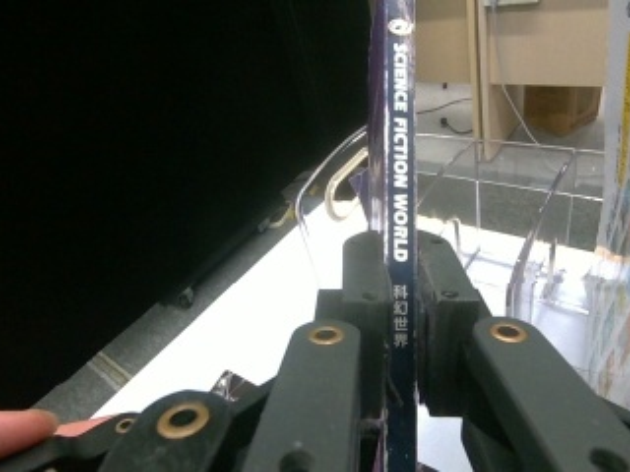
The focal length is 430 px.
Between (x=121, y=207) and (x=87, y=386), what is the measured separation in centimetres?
54.8

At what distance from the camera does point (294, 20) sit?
1.331 meters

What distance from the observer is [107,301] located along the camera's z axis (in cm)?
127.0

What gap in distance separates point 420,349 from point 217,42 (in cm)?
137.5

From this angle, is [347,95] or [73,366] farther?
[347,95]

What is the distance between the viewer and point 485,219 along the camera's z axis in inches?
16.56

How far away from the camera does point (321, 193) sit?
0.335 m

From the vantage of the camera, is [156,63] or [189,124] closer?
[156,63]

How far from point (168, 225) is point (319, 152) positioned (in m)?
0.627

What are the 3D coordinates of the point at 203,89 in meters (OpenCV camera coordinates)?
(-0.326, -0.434, 1.300)

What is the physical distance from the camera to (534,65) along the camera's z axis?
1.355m

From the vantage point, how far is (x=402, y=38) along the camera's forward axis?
0.306ft

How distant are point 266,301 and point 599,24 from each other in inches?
52.13

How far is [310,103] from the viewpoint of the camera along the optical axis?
1.518m

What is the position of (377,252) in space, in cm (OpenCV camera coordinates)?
(1.4, 0.4, 9.8)

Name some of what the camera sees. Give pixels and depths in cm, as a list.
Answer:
- thin magazine [398,148]: 9.0 cm

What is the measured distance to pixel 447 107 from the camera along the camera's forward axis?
215.5 cm

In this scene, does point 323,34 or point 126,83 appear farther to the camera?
point 323,34
